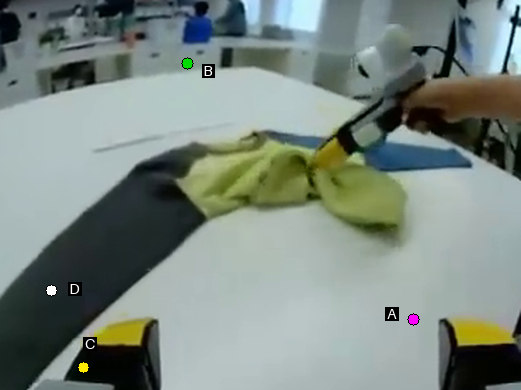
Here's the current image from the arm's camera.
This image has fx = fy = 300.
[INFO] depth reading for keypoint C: 7.1 centimetres
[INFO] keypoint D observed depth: 21.5 centimetres
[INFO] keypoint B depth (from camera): 225.8 centimetres
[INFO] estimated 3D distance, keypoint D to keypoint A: 32.5 centimetres
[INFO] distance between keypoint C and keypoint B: 252.8 centimetres
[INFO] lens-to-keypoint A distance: 21.4 centimetres
